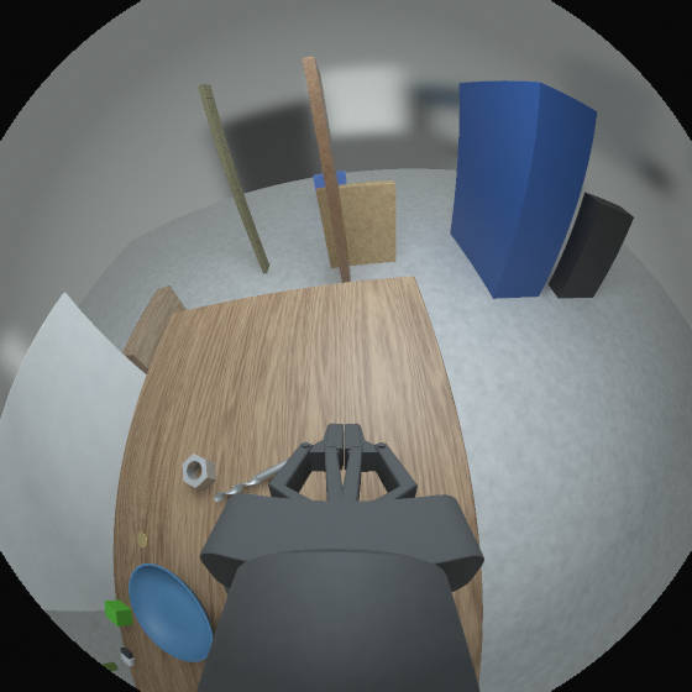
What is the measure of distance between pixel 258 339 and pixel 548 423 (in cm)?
128.3

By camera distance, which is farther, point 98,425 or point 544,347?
point 544,347

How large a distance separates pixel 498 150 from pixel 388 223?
846mm

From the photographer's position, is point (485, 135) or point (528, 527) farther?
point (485, 135)

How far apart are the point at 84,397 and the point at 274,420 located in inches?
25.40

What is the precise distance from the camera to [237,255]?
2098 millimetres

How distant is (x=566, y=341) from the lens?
1.127 m

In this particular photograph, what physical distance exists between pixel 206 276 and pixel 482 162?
233.1cm

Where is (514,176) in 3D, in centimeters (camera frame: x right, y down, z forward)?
(84.5, -85.1, 84.3)

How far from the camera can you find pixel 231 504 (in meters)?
0.079

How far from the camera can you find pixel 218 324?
0.407 meters

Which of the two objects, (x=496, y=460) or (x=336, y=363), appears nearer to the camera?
(x=336, y=363)

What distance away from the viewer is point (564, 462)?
756 mm

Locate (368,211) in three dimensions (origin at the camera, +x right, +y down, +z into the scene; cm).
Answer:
(14.2, -83.0, 139.2)

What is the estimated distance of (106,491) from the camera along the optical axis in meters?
0.393

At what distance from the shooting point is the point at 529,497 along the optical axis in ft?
2.358

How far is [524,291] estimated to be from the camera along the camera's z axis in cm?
132.6
